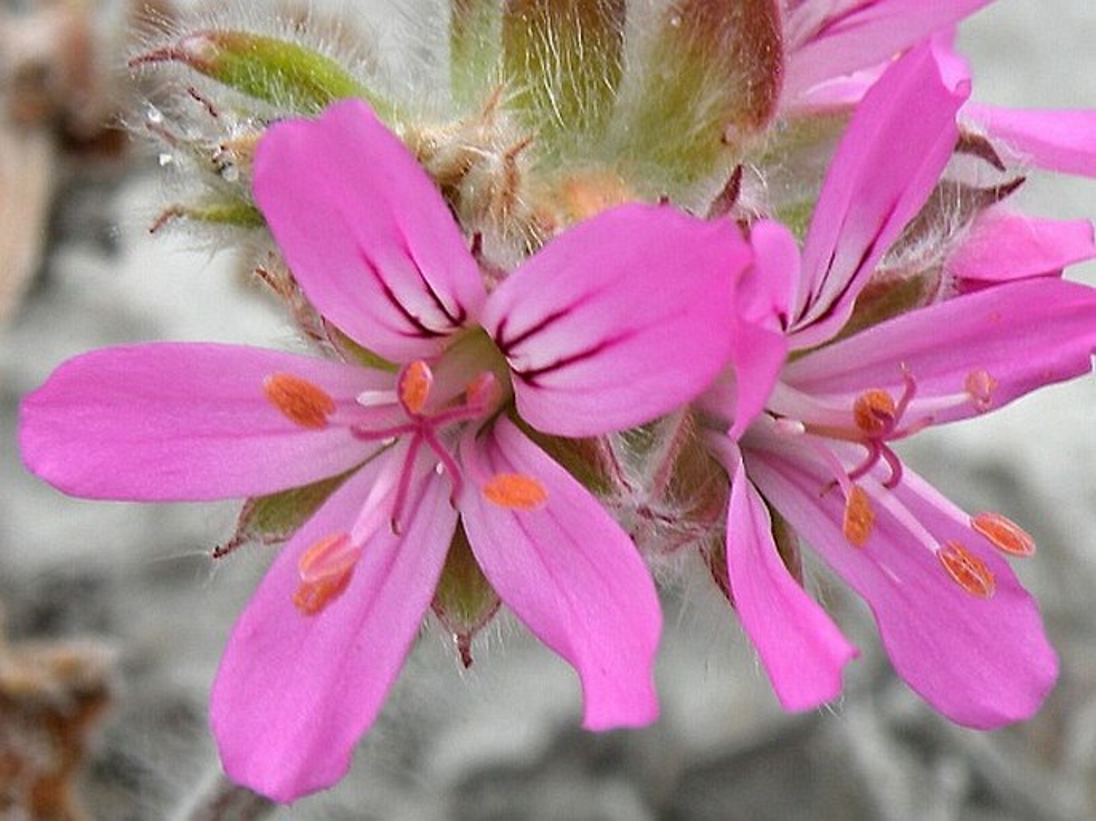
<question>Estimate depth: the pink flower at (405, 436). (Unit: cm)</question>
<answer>8.1</answer>
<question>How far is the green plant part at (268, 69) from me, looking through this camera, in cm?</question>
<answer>8.7</answer>
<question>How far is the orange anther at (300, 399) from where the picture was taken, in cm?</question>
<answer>7.9</answer>
